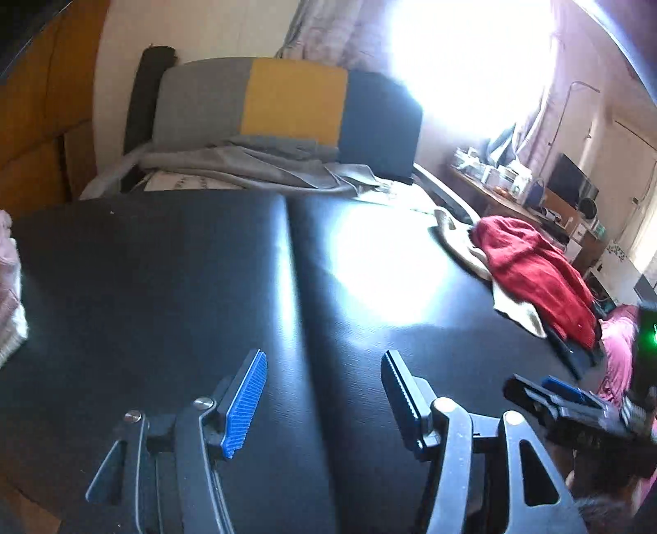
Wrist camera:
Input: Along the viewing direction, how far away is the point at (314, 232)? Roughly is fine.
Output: About 16 inches.
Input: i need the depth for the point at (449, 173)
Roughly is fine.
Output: About 50 inches.
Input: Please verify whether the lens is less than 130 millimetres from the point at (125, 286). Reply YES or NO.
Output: NO.
